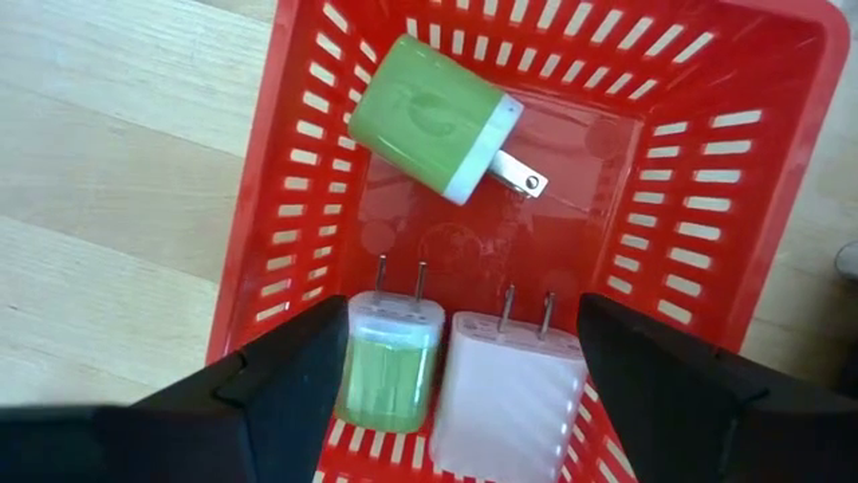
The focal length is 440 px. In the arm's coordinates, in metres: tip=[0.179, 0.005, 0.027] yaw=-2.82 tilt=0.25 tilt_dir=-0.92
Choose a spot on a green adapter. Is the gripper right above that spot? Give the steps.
Green adapter: at (432, 116)
Spot straight below the gripper: (469, 278)
Offset right in the picture ≈ -0.010 m
Offset up in the picture ≈ 0.050 m
Picture right, in the arm's axes = (cos(yaw), sin(yaw)) = (cos(-2.82), sin(-2.82)) = (-0.949, -0.316)
Picture up, in the arm's axes = (-sin(yaw), cos(yaw)) = (0.316, -0.949)
Move = offset right × picture right + offset up × picture up = -0.010 × (-0.949, -0.316) + 0.050 × (0.316, -0.949) = (0.025, -0.044) m
Target = tip + move = (0.179, 0.005) + (0.025, -0.044) = (0.204, -0.039) m
Distance to move = √(0.025² + (-0.044)²) = 0.051 m
Lined up (within 0.02 m)? 0.051 ≥ 0.02, so no
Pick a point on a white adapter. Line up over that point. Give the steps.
White adapter: at (510, 391)
Spot straight below the gripper: (469, 278)
Offset right in the picture ≈ 0.011 m
Offset up in the picture ≈ -0.025 m
Picture right, in the arm's axes = (cos(yaw), sin(yaw)) = (cos(-2.82), sin(-2.82)) = (-0.949, -0.316)
Picture up, in the arm's axes = (-sin(yaw), cos(yaw)) = (0.316, -0.949)
Move = offset right × picture right + offset up × picture up = 0.011 × (-0.949, -0.316) + (-0.025) × (0.316, -0.949) = (-0.018, 0.020) m
Target = tip + move = (0.179, 0.005) + (-0.018, 0.020) = (0.161, 0.025) m
Distance to move = √((-0.018)² + 0.020²) = 0.027 m
Lined up before the move (within 0.02 m)? 0.027 ≥ 0.02, so no
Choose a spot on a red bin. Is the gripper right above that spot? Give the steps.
Red bin: at (805, 81)
Spot straight below the gripper: (469, 278)
Offset right in the picture ≈ 0.065 m
Offset up in the picture ≈ 0.052 m
Picture right, in the arm's axes = (cos(yaw), sin(yaw)) = (cos(-2.82), sin(-2.82)) = (-0.949, -0.316)
Picture up, in the arm's axes = (-sin(yaw), cos(yaw)) = (0.316, -0.949)
Move = offset right × picture right + offset up × picture up = 0.065 × (-0.949, -0.316) + 0.052 × (0.316, -0.949) = (-0.045, -0.070) m
Target = tip + move = (0.179, 0.005) + (-0.045, -0.070) = (0.134, -0.065) m
Distance to move = √((-0.045)² + (-0.070)²) = 0.083 m
Lined up (within 0.02 m)? 0.083 ≥ 0.02, so no
